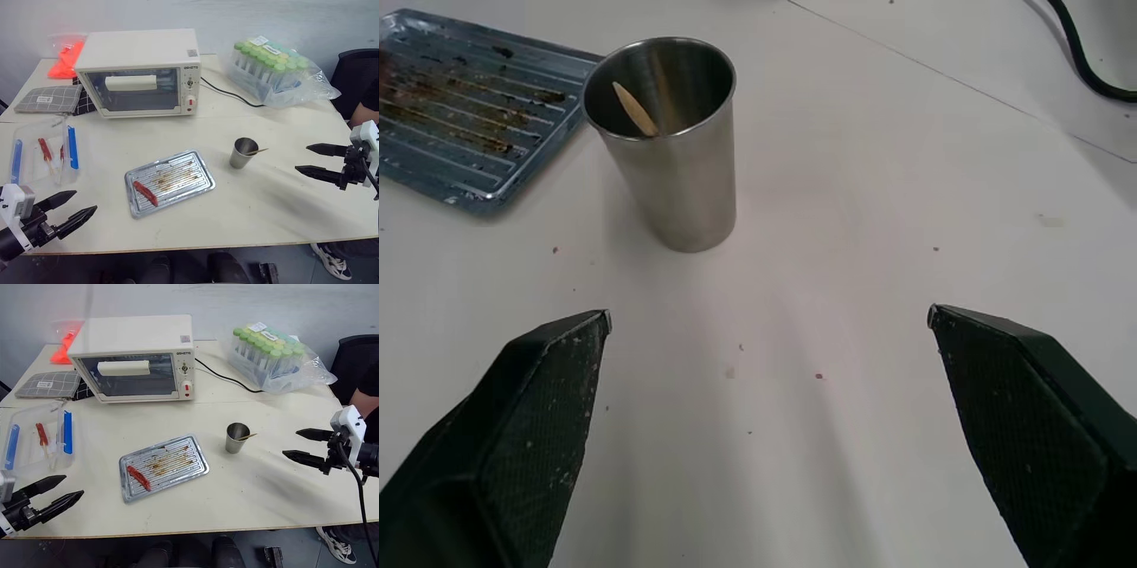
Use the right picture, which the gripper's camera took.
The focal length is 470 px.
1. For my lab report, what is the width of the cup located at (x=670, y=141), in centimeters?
About 6cm.
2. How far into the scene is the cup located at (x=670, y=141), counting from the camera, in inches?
Depth: 8in.
